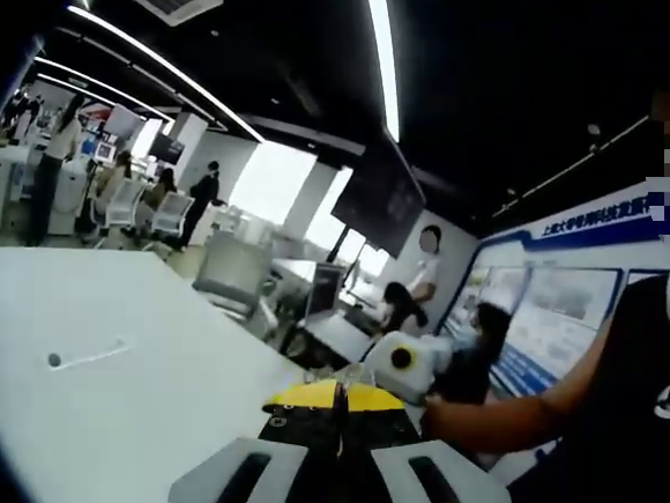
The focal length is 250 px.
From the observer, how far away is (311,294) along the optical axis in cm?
90.2

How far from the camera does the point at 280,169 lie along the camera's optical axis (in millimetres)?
5212

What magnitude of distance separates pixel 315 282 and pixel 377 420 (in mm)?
850

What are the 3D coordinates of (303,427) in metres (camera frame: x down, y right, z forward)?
(0.059, -0.011, 0.066)

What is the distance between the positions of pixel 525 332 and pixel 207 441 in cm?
219.5

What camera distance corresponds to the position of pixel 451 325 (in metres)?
3.351

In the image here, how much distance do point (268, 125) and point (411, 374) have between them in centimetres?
512.4

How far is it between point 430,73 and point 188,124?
5.499 metres

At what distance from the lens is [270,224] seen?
4.864 metres

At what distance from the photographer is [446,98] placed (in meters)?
1.926

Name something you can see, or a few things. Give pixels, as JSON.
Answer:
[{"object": "plastic bag", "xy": [352, 372]}, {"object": "white table", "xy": [98, 370]}, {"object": "blue wall poster", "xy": [578, 312]}]

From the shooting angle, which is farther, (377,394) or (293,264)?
(293,264)

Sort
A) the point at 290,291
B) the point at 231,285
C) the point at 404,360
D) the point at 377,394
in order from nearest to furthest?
the point at 377,394
the point at 404,360
the point at 231,285
the point at 290,291

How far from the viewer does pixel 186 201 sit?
2.599 metres

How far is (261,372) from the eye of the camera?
650 millimetres

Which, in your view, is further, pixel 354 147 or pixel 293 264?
pixel 354 147

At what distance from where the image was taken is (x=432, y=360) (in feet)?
0.700

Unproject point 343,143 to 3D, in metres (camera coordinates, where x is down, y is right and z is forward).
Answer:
(-1.911, 0.143, 4.054)
